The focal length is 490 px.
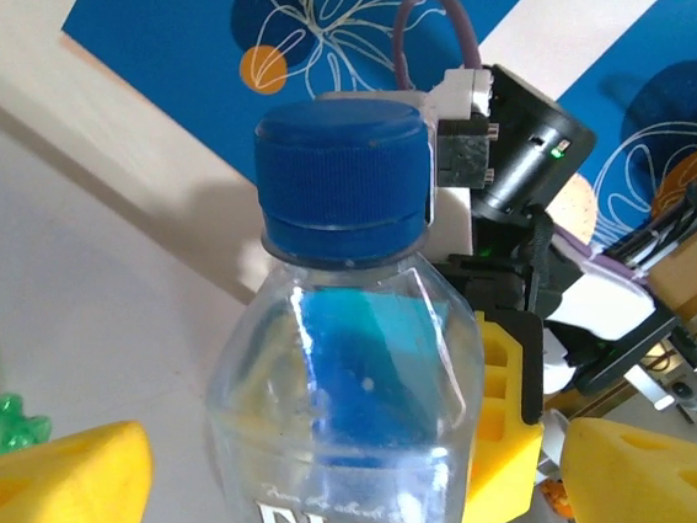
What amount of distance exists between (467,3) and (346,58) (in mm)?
161

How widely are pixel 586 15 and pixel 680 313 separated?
2.005 ft

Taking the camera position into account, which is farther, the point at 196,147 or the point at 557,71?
the point at 196,147

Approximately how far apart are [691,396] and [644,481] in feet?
2.673

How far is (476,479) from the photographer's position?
0.404 feet

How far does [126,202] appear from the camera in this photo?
2.312ft

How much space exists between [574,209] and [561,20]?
0.251 metres

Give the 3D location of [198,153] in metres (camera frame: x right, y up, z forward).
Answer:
(-0.210, 0.151, 0.677)

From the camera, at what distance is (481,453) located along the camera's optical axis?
0.417 ft

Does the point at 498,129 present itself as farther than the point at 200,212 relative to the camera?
No

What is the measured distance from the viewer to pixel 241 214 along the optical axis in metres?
0.713

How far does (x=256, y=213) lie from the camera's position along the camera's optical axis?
2.332ft

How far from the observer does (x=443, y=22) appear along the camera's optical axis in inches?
23.15

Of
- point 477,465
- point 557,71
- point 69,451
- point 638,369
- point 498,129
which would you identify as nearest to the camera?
point 69,451

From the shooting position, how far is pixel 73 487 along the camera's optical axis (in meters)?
0.070

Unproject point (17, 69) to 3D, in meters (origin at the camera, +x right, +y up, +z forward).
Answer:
(-0.441, 0.256, 0.638)

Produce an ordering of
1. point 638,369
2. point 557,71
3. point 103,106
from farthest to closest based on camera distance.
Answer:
point 638,369 → point 103,106 → point 557,71

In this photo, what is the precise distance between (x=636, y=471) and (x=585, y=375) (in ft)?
1.480

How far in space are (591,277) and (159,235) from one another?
1.851 feet

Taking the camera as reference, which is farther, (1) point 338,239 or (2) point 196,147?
(2) point 196,147

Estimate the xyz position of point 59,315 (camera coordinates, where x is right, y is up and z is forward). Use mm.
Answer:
(-282, -53, 467)

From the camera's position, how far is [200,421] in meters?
0.493

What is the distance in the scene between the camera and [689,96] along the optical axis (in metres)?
0.618
